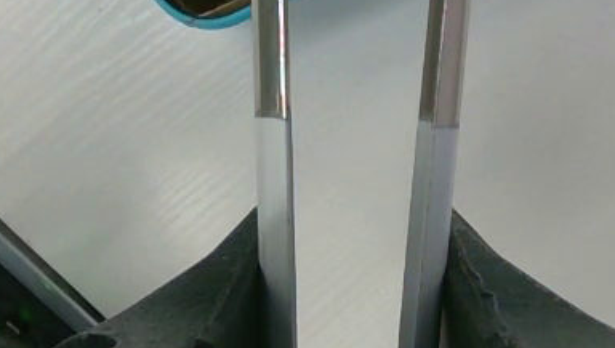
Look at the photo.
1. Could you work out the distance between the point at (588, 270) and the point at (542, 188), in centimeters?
Approximately 4.6 cm
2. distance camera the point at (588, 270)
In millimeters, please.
Approximately 309 mm
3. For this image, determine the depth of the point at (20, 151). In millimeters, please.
Approximately 296 mm
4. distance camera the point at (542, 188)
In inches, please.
Approximately 11.7 in
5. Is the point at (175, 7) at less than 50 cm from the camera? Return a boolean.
True
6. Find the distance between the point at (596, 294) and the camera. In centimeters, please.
Approximately 31.2 cm
